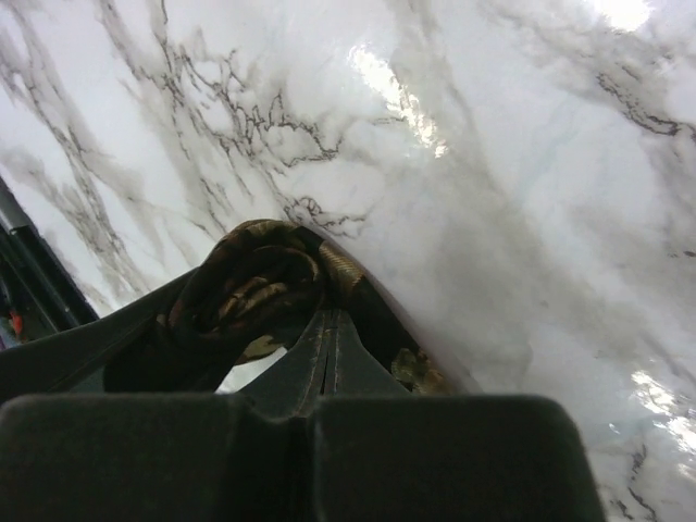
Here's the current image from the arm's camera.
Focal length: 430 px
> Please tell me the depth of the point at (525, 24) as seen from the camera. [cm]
Around 10.2 cm.
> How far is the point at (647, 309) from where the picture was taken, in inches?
Around 4.3 in.
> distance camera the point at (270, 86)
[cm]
Around 14.8 cm.
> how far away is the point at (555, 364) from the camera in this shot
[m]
Around 0.127 m.
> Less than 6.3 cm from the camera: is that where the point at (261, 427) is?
Yes.
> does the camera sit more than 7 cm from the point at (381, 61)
Yes.
